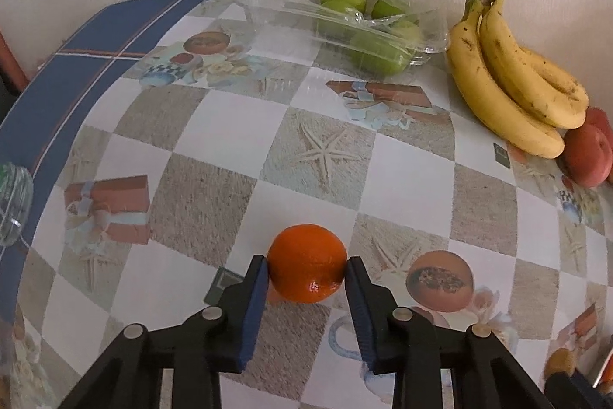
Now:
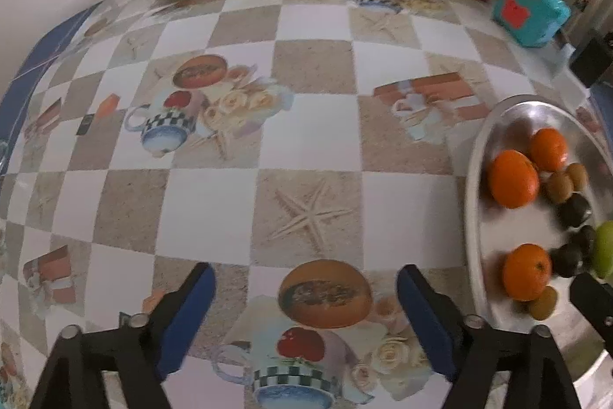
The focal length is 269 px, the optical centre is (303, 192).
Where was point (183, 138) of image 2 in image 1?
hidden
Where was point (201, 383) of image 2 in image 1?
out of view
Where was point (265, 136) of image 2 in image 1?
hidden
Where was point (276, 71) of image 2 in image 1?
[513, 308]
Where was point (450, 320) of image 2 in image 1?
on the gripper
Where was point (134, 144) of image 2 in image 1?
[349, 379]
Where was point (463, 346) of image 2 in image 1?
on the gripper
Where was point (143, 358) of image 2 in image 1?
on the gripper
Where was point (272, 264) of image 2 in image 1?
out of view
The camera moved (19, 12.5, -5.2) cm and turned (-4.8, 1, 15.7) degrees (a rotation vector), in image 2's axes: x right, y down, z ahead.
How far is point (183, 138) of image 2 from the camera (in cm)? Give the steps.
Same point in image 1: hidden, so can't triangulate
Estimated depth ~ 18.5 cm
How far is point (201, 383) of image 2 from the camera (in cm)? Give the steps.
Same point in image 1: out of view, so can't triangulate
Estimated depth ~ 12.6 cm
